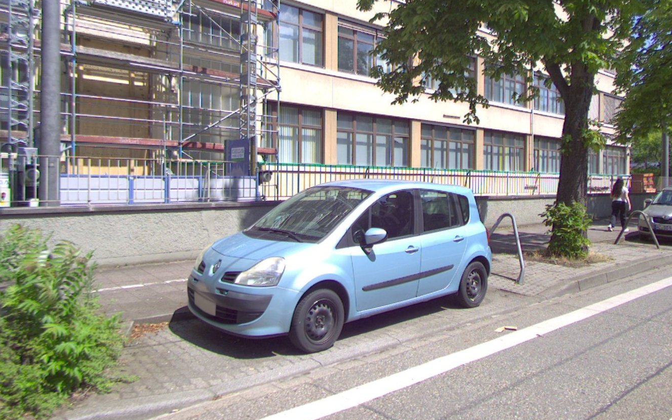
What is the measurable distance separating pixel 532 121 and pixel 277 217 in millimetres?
31545

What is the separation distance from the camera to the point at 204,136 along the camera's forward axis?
49.6ft

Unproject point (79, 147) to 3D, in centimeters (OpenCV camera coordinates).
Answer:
(-667, -156, 1296)

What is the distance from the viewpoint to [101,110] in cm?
1336

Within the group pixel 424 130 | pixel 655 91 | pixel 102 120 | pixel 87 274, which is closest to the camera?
pixel 87 274

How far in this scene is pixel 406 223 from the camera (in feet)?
20.1

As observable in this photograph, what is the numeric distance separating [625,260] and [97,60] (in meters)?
12.6

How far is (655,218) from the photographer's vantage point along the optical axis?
43.6 ft

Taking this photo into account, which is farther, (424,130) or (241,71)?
(424,130)

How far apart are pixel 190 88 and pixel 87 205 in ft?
34.0

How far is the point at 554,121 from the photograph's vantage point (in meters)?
35.4

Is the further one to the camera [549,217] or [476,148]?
[476,148]

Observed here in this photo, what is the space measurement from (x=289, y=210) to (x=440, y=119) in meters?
22.8

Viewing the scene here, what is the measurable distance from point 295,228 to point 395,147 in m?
21.2

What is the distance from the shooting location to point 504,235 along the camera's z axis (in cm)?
1321

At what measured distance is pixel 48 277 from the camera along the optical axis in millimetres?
7182

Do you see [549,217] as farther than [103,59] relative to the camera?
No

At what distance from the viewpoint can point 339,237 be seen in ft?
16.2

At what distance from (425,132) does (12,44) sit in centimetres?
2116

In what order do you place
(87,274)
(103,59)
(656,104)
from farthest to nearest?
1. (656,104)
2. (103,59)
3. (87,274)

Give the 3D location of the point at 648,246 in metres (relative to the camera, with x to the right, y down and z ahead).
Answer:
(7.25, 0.81, 11.68)

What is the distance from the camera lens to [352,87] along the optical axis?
75.5 ft

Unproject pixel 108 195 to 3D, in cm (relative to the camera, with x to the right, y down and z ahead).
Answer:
(-435, -28, 960)
